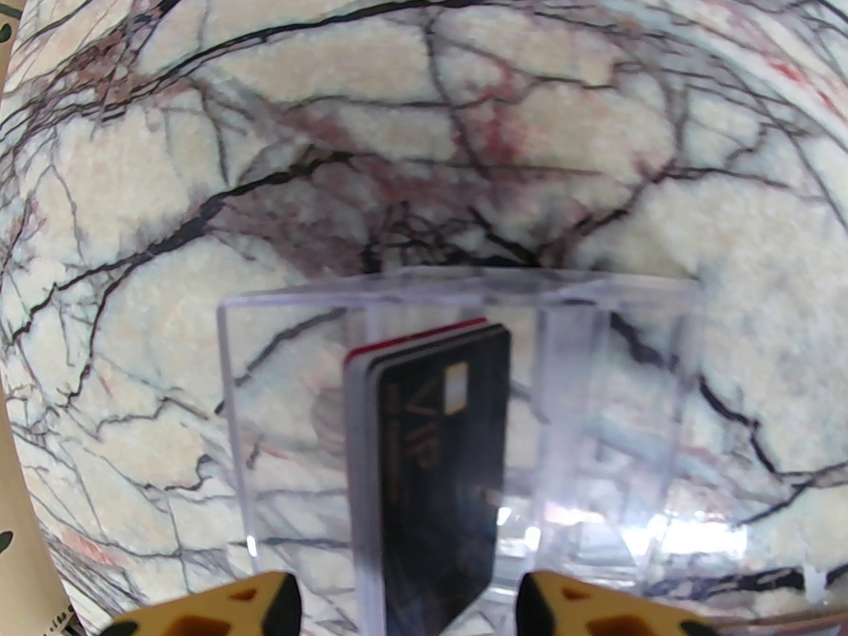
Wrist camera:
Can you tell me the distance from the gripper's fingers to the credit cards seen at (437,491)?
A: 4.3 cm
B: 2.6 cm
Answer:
B
